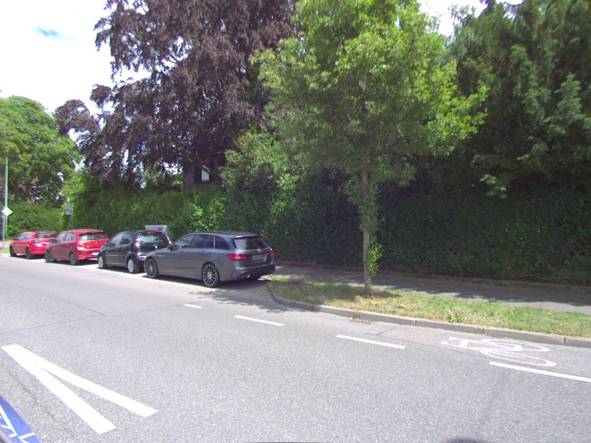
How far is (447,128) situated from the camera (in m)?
6.81

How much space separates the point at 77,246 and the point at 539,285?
1613 cm

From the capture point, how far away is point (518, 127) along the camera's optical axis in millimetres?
8040

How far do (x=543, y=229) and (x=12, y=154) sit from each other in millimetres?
46208

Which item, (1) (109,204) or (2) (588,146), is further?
(1) (109,204)

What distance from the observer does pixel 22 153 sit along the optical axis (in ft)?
140

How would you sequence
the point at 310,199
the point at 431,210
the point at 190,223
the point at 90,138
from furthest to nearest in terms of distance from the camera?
1. the point at 90,138
2. the point at 190,223
3. the point at 310,199
4. the point at 431,210

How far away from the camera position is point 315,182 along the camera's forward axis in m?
13.2

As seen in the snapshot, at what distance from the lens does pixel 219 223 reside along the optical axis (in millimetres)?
15823

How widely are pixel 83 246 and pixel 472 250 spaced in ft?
48.1

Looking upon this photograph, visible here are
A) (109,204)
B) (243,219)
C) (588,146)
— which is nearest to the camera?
(588,146)

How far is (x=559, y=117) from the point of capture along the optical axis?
786cm

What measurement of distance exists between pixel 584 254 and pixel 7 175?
1834 inches

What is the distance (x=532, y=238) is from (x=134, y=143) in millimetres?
20646

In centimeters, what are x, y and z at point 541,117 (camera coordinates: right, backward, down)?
(490, -743, -201)

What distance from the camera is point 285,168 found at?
13.6 m

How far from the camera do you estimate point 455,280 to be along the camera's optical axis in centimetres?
970

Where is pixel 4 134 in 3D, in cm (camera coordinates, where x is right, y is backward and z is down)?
(-3016, -3763, -876)

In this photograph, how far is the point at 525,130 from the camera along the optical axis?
24.9 feet

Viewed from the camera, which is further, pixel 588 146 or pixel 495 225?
pixel 495 225

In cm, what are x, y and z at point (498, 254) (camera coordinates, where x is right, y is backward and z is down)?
(501, -919, 81)

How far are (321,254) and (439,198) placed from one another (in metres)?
4.19
